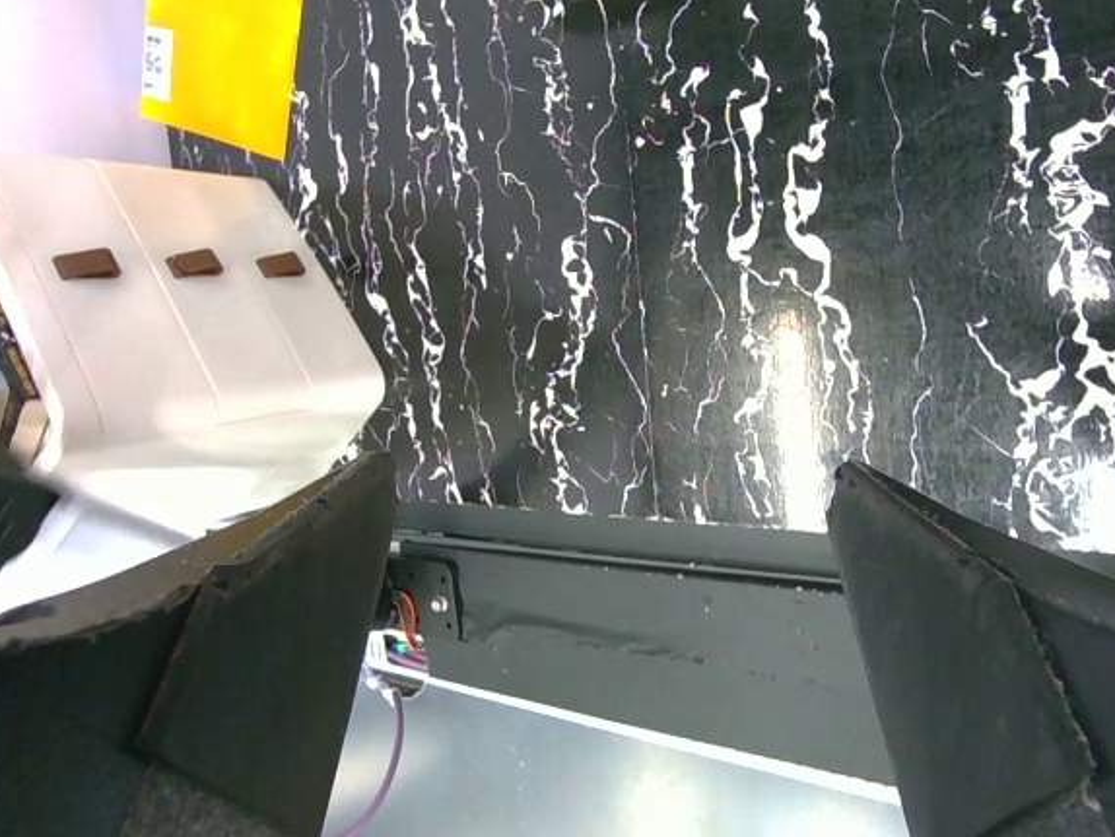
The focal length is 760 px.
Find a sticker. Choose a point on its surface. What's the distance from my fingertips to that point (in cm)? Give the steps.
Where the fingertips would meet: at (606, 478), depth ≈ 14.9 cm
Sticker: at (156, 59), depth ≈ 79.3 cm
Forward = object depth - fingertip depth = 79.3 - 14.9 = 64.4 cm
Right of the fingertips ≈ -48.3 cm
Down from the fingertips ≈ -35.7 cm
Distance = √(forward² + right² + down²) = √(64.4² + (-48.3)² + (-35.7)²) = 88.1 cm
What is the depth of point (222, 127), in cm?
76.0
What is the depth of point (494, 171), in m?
0.58
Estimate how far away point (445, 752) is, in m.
0.69
